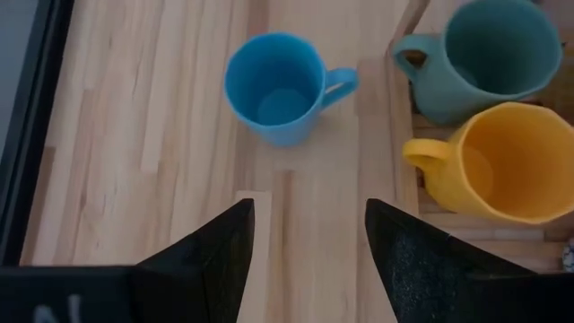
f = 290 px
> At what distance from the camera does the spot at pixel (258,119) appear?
Approximately 33.3 centimetres.
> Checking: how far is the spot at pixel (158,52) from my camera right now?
Approximately 36.9 centimetres.
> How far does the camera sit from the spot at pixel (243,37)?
Approximately 36.0 centimetres.
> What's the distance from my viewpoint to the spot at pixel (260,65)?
Approximately 28.2 centimetres.
